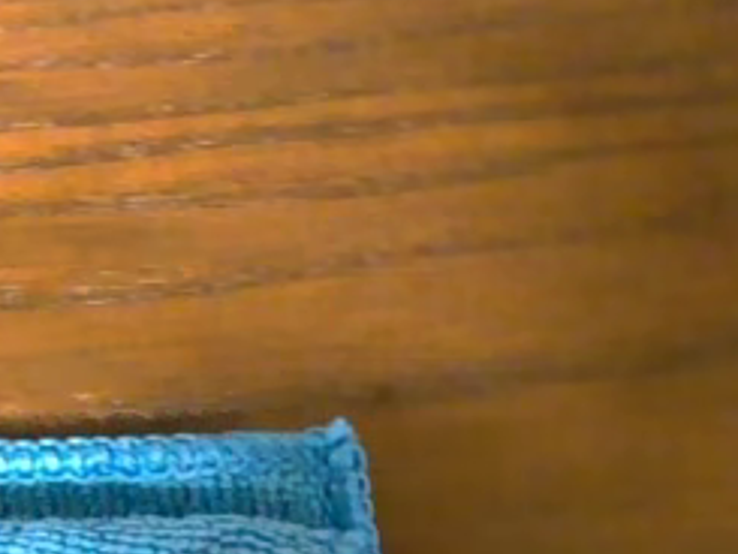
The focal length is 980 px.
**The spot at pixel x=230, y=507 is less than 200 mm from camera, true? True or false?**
True

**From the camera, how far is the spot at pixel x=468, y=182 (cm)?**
I'd estimate 13.0 cm.

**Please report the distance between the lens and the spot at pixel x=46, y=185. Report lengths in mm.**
That's 127 mm.

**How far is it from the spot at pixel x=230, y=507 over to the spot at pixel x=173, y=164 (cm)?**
About 4.7 cm apart.

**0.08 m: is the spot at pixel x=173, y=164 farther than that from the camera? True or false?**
True

